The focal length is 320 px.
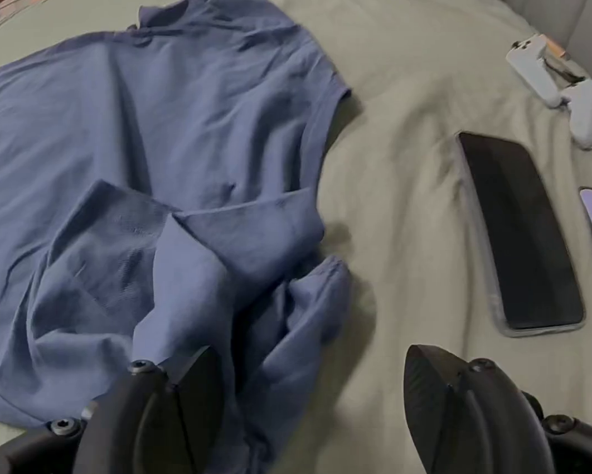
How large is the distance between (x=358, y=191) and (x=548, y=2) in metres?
0.621

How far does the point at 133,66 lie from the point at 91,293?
265 millimetres

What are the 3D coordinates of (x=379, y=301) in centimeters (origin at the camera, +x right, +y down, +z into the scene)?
(4.5, 3.5, 16.4)

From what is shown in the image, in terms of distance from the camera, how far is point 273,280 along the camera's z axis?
0.553 ft

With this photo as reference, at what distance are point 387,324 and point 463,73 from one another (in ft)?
0.987

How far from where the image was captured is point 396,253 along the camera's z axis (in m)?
0.178

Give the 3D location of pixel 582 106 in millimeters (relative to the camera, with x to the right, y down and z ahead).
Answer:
(334, -147, 245)

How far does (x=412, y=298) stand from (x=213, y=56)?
0.997ft

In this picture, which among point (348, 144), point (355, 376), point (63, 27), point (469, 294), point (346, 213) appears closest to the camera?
point (355, 376)

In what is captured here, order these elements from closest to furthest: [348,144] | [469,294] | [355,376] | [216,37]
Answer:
1. [355,376]
2. [469,294]
3. [348,144]
4. [216,37]

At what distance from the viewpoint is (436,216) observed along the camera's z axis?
19.2 centimetres

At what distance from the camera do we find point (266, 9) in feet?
1.117

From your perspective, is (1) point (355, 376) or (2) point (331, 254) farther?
(2) point (331, 254)

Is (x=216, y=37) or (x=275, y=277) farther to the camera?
(x=216, y=37)

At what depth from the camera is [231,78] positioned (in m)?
0.272

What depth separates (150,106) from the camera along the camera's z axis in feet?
0.825

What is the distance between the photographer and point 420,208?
195mm

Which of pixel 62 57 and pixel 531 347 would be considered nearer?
pixel 531 347

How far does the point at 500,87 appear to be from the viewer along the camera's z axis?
11.17 inches

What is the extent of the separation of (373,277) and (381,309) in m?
0.019

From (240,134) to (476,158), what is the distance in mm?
182

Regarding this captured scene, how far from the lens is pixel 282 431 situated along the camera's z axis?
12.7cm

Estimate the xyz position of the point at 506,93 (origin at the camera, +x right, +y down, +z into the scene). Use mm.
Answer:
(237, -159, 278)
